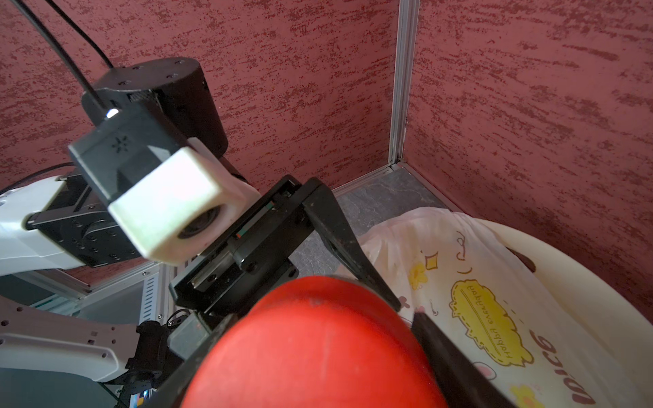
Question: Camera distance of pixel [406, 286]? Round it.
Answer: Pixel [406, 286] sits about 28 cm away.

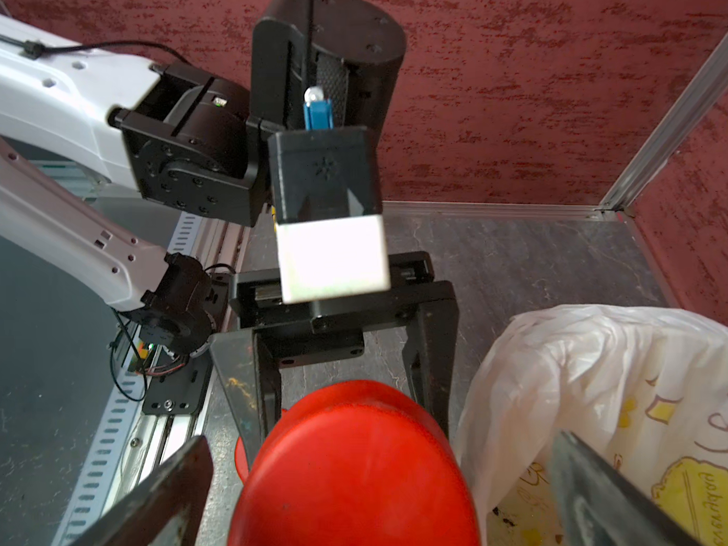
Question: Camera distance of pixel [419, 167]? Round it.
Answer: Pixel [419, 167] sits about 66 cm away.

